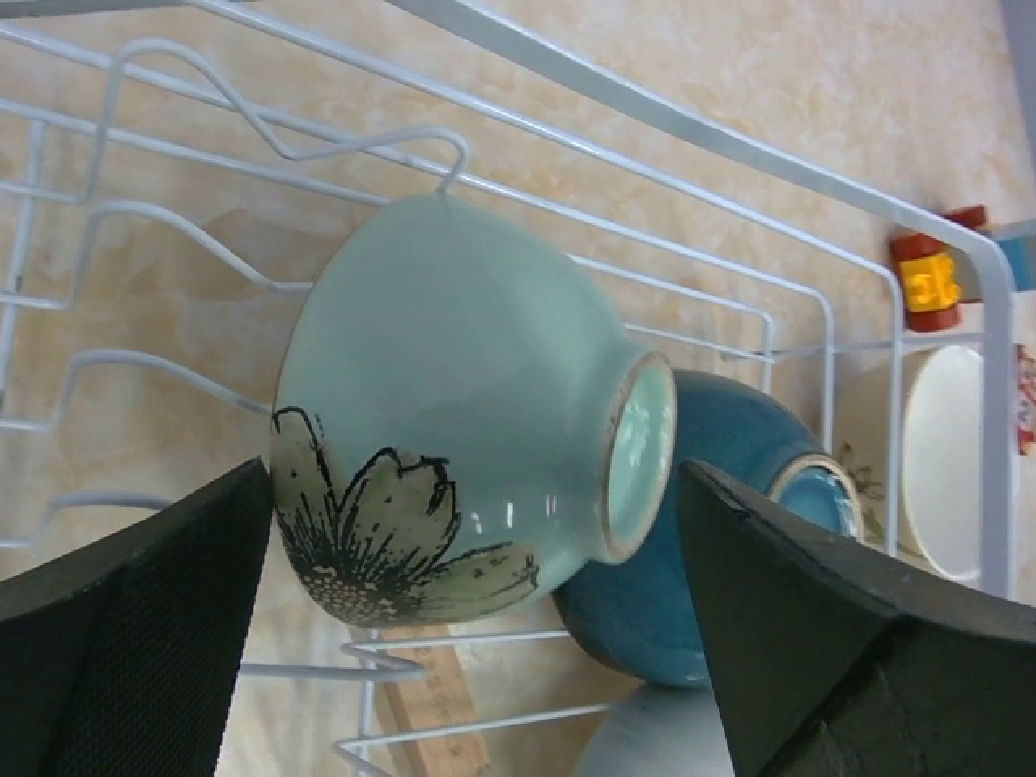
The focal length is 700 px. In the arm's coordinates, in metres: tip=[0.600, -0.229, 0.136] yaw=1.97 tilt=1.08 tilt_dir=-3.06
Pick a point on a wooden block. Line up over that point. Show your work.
Wooden block: at (426, 703)
Going straight down, the gripper lands at: (474, 479)
Error right in the picture ≈ 0.039 m (measured in the arm's xy plane; from this camera angle, the point appears left of the landing spot)
Error up in the picture ≈ -0.078 m
Picture right, in the arm's axes = (cos(yaw), sin(yaw)) = (cos(1.97), sin(1.97)) = (-0.389, 0.921)
Picture up, in the arm's axes = (-sin(yaw), cos(yaw)) = (-0.921, -0.389)
Move = error right * picture right + error up * picture up = 0.039 * (-0.389, 0.921) + (-0.078) * (-0.921, -0.389) = (0.057, 0.066) m
Goal = tip + move = (0.600, -0.229) + (0.057, 0.066) = (0.657, -0.163) m
Distance to move = sqrt(0.057^2 + 0.066^2) = 0.087 m
Lined up to begin with (within 0.02 m)? 0.087 >= 0.02, so no
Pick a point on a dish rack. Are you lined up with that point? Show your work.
Dish rack: at (303, 138)
Going straight down, the gripper lands at: (474, 479)
Error right in the picture ≈ -0.011 m
Error up in the picture ≈ 0.118 m
Picture right, in the arm's axes = (cos(yaw), sin(yaw)) = (cos(1.97), sin(1.97)) = (-0.389, 0.921)
Picture up, in the arm's axes = (-sin(yaw), cos(yaw)) = (-0.921, -0.389)
Move = error right * picture right + error up * picture up = -0.011 * (-0.389, 0.921) + 0.118 * (-0.921, -0.389) = (-0.104, -0.056) m
Goal = tip + move = (0.600, -0.229) + (-0.104, -0.056) = (0.496, -0.285) m
Distance to move = sqrt((-0.104)^2 + (-0.056)^2) = 0.118 m
Lined up (within 0.02 m)? 0.118 >= 0.02, so no
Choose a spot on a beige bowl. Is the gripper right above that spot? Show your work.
Beige bowl: at (941, 373)
Going straight down, the gripper lands at: (474, 479)
Error right in the picture ≈ 0.301 m
Error up in the picture ≈ 0.052 m
Picture right, in the arm's axes = (cos(yaw), sin(yaw)) = (cos(1.97), sin(1.97)) = (-0.389, 0.921)
Picture up, in the arm's axes = (-sin(yaw), cos(yaw)) = (-0.921, -0.389)
Move = error right * picture right + error up * picture up = 0.301 * (-0.389, 0.921) + 0.052 * (-0.921, -0.389) = (-0.165, 0.257) m
Goal = tip + move = (0.600, -0.229) + (-0.165, 0.257) = (0.435, 0.028) m
Distance to move = sqrt((-0.165)^2 + 0.257^2) = 0.305 m
Lined up (within 0.02 m)? 0.305 >= 0.02, so no
